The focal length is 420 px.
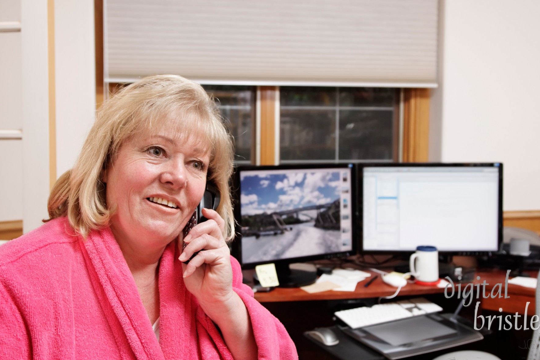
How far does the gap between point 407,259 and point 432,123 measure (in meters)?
0.81

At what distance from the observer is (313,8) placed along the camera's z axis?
2.21 metres

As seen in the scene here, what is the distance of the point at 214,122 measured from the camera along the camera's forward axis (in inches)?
40.2

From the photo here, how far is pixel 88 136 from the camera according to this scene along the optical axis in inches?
37.4

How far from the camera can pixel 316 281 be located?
6.06 feet

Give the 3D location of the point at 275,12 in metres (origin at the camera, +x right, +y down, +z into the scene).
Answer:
(0.03, -0.87, 2.18)

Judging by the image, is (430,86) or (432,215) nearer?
(432,215)

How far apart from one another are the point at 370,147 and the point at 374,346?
1.37m

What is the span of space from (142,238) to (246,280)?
939mm

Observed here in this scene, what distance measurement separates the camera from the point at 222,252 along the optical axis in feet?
3.26

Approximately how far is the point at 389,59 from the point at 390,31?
15cm

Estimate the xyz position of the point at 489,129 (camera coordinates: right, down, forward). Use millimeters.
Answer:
(1213, -278, 2360)

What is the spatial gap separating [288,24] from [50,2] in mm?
1137

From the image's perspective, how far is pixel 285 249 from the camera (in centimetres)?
181

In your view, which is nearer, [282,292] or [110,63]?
[282,292]

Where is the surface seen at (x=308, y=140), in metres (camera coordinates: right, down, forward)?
(0.22, -0.23, 2.44)

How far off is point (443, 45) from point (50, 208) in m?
2.14

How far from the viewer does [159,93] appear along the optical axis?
0.94 metres

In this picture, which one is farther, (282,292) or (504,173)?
(504,173)

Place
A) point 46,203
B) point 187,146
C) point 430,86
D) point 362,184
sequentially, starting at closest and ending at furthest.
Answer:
point 187,146
point 46,203
point 362,184
point 430,86

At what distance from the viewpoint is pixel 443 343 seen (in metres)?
1.47

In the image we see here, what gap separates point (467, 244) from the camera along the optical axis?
2009 mm

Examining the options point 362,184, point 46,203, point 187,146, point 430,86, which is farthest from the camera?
point 430,86
